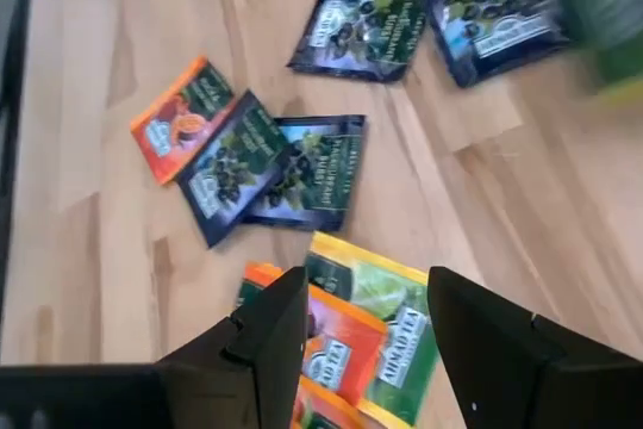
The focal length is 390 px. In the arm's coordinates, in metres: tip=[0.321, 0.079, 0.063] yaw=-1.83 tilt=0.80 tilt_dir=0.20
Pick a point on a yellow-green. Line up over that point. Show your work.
Yellow-green: at (401, 356)
Going straight down, the gripper lands at: (429, 306)
Offset right in the picture ≈ -0.012 m
Offset up in the picture ≈ -0.021 m
Picture right, in the arm's axes = (cos(yaw), sin(yaw)) = (cos(-1.83), sin(-1.83)) = (-0.256, -0.967)
Picture up, in the arm's axes = (-sin(yaw), cos(yaw)) = (0.967, -0.256)
Move = offset right × picture right + offset up × picture up = -0.012 × (-0.256, -0.967) + (-0.021) × (0.967, -0.256) = (-0.017, 0.017) m
Goal = tip + move = (0.321, 0.079) + (-0.017, 0.017) = (0.304, 0.096) m
Distance to move = √((-0.017)² + 0.017²) = 0.024 m
Lined up already (within 0.02 m)? 0.024 ≥ 0.02, so no
